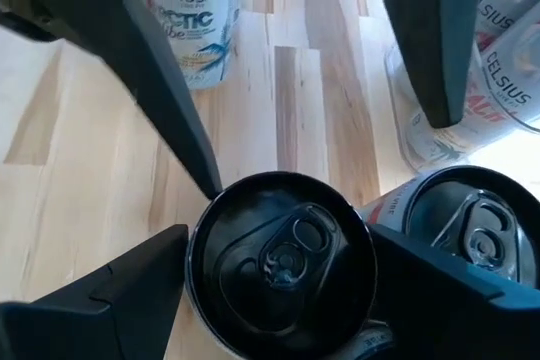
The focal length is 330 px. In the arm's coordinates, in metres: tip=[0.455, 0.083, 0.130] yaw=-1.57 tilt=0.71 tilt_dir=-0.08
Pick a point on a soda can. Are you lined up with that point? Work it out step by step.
Soda can: at (463, 210)
Going straight down, the gripper lands at: (279, 235)
Error right in the picture: about 0.059 m
Error up in the picture: about 0.006 m
Picture right, in the arm's axes = (cos(yaw), sin(yaw)) = (cos(-1.57), sin(-1.57)) = (0.001, -1.000)
Picture up, in the arm's axes = (-sin(yaw), cos(yaw)) = (1.000, 0.001)
Move = error right * picture right + error up * picture up = 0.059 * (0.001, -1.000) + 0.006 * (1.000, 0.001) = (0.006, -0.059) m
Target = tip + move = (0.455, 0.083) + (0.006, -0.059) = (0.461, 0.024) m
Distance to move = sqrt(0.006^2 + (-0.059)^2) = 0.059 m
Lined up (within 0.02 m)? 0.059 >= 0.02, so no
